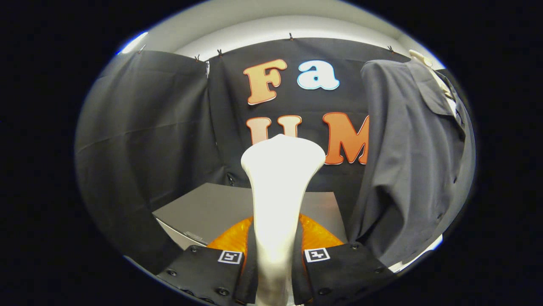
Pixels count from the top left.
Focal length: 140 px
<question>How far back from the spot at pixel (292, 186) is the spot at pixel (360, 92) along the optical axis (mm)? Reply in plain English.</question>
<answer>492 millimetres, approximately.</answer>
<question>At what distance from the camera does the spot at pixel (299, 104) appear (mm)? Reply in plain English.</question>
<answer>The spot at pixel (299, 104) sits about 745 millimetres away.</answer>
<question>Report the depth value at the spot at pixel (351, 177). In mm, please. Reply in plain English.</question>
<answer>The depth is 762 millimetres.</answer>
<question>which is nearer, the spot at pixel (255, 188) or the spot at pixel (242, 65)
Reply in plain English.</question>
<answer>Looks like the spot at pixel (255, 188).</answer>
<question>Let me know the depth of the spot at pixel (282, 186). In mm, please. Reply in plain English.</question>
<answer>Approximately 119 millimetres.</answer>
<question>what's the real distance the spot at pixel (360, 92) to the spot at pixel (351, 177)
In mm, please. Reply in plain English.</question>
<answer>About 592 millimetres apart.</answer>
